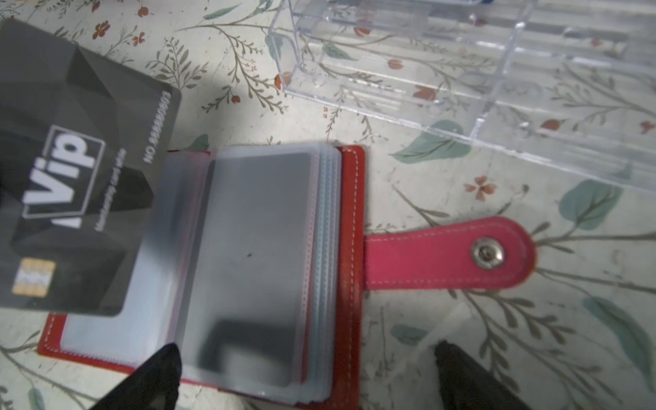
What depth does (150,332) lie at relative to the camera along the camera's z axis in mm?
107

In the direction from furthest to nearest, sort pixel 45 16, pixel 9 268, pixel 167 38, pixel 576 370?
pixel 45 16 → pixel 167 38 → pixel 576 370 → pixel 9 268

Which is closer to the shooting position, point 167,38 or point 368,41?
point 368,41

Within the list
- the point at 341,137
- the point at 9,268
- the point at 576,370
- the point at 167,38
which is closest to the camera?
the point at 9,268

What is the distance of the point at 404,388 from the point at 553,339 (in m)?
0.054

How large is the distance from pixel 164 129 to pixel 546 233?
0.153 metres

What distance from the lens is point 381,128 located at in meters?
0.133

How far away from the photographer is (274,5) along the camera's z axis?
173 mm

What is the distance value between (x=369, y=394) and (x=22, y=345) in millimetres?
183

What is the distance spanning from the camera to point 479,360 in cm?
9.7

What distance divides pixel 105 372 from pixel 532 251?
19.4cm

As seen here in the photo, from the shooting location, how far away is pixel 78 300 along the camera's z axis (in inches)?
3.13

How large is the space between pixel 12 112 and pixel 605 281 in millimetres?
203

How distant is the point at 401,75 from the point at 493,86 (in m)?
0.042

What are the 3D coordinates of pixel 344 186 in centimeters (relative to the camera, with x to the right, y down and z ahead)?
(0.7, -0.8, 12.0)

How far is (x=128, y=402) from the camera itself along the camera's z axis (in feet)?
0.202

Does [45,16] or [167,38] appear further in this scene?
[45,16]

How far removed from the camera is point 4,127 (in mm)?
73

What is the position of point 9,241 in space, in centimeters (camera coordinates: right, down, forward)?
(-9.4, 1.0, 7.1)

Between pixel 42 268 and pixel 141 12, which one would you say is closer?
pixel 42 268

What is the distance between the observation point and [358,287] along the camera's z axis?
10.6 cm

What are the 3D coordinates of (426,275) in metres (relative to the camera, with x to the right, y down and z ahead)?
(0.039, 0.026, 0.106)

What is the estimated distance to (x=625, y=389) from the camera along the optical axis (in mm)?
89
